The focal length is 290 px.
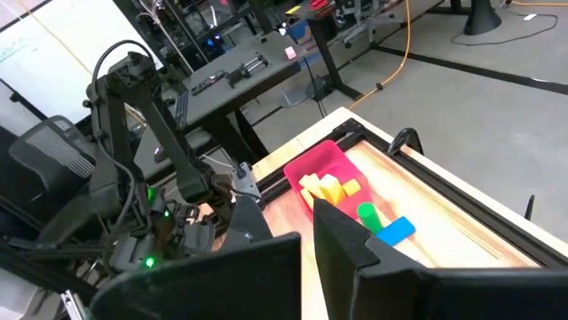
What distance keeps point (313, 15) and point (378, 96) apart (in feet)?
2.611

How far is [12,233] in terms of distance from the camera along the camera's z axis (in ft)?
5.719

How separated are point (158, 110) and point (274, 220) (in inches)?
12.84

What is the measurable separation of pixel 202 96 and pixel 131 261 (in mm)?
772

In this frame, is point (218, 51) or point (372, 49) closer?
point (372, 49)

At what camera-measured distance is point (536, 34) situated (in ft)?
6.522

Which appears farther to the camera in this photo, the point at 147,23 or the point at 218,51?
the point at 218,51

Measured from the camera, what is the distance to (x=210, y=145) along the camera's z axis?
1027mm

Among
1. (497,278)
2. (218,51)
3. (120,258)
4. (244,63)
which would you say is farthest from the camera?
(218,51)

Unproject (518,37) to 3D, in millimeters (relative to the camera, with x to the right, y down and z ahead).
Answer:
(1640, -878, 2044)

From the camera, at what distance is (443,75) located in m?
2.127

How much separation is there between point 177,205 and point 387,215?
40.4 centimetres

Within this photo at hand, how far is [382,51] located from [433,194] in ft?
8.864

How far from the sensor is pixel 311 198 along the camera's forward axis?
23.19 inches

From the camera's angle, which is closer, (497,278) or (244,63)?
(497,278)

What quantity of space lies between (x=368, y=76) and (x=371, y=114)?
615mm

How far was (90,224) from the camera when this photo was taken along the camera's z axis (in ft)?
6.154

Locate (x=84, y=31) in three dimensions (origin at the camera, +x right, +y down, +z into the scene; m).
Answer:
(-1.803, -1.133, 2.509)

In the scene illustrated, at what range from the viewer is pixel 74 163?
228.1cm

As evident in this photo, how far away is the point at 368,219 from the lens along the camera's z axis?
463 millimetres

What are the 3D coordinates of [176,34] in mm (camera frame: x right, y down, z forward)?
(-1227, -1366, 3100)

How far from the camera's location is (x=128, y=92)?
1.685 ft

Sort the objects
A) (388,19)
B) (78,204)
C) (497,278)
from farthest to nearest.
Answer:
(388,19) > (78,204) > (497,278)
